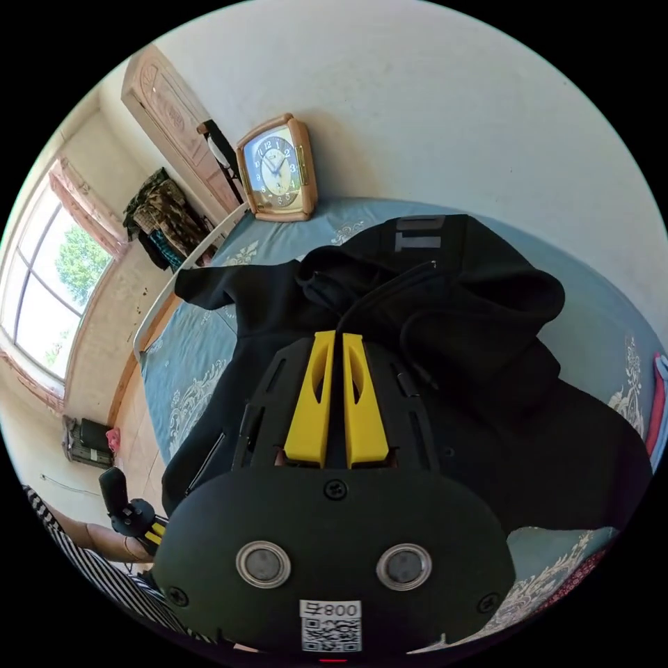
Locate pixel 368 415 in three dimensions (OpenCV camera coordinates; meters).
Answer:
(0.012, 0.029, 0.072)

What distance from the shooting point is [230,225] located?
62.3cm

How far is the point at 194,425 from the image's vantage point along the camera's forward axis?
31.6 centimetres

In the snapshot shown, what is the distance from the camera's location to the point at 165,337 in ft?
1.700

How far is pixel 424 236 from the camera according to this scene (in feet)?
0.765

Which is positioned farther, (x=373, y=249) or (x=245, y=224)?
(x=245, y=224)

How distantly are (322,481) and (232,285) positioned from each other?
0.454 metres

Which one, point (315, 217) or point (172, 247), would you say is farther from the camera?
point (172, 247)

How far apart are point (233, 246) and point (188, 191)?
1.297 m

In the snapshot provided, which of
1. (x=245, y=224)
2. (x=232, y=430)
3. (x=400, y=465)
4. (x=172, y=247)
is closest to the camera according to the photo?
(x=400, y=465)

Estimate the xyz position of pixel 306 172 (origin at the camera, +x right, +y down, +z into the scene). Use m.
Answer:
(-0.083, -0.442, 0.403)

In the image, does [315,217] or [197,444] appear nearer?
[197,444]

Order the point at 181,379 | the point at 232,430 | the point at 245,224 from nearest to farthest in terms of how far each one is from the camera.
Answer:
the point at 232,430 < the point at 181,379 < the point at 245,224

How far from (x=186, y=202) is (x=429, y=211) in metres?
1.930

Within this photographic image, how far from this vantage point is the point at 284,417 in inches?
2.73

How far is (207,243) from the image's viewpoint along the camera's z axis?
57.9 centimetres

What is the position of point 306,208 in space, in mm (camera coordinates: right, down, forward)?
(-89, -372, 478)

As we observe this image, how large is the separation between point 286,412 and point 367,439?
1.26 inches

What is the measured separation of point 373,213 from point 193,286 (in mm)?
575

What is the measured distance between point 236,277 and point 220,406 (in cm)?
29.2

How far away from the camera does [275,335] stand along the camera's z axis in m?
0.312

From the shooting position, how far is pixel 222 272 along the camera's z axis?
501mm

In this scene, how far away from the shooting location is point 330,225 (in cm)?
45.3
